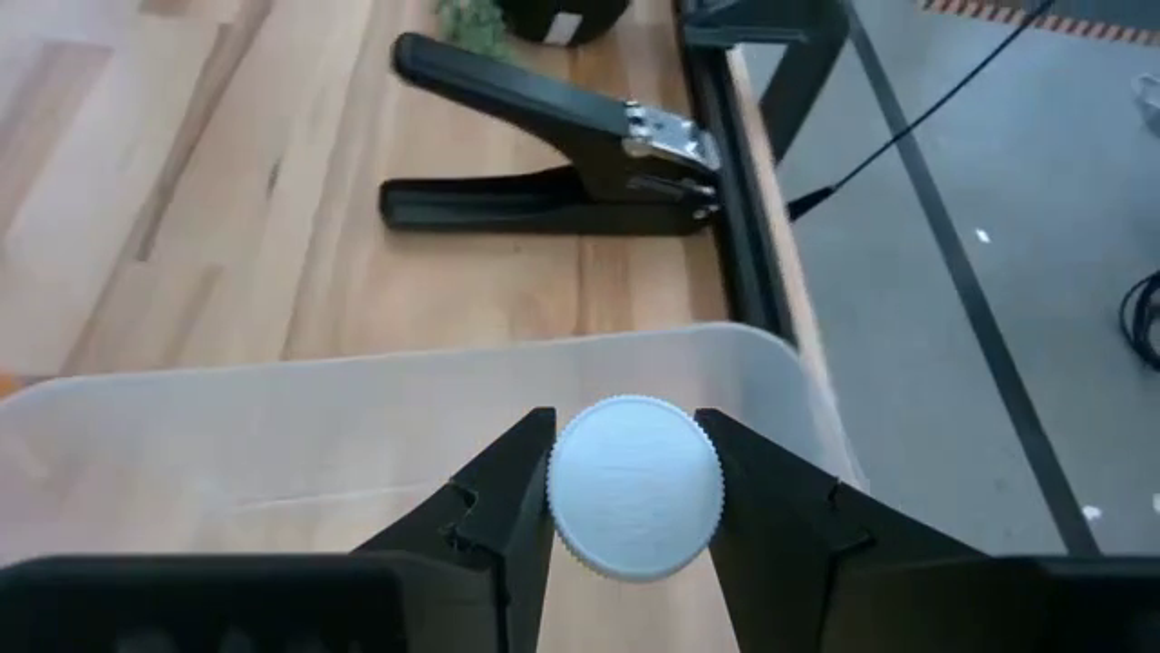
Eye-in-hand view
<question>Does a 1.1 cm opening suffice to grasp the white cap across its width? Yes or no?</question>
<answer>no</answer>
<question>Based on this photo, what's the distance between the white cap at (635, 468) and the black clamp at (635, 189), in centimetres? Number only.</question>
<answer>18.0</answer>
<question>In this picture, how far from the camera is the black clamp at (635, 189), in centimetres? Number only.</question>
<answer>24.5</answer>
